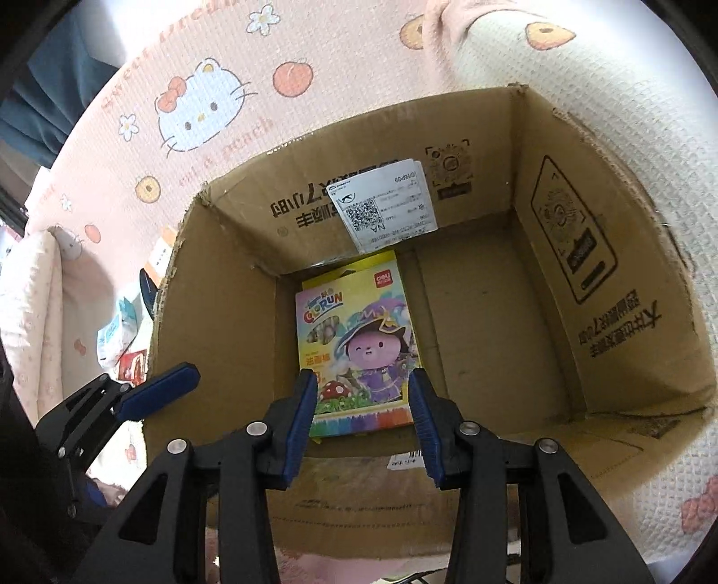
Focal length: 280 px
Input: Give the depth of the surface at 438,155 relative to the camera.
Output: It's 19.1 centimetres away.
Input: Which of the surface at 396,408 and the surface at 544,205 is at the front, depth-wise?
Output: The surface at 544,205 is in front.
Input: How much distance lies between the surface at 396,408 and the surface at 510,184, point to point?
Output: It comes to 23.2 centimetres.
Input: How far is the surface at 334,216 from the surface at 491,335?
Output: Roughly 18.8 centimetres.
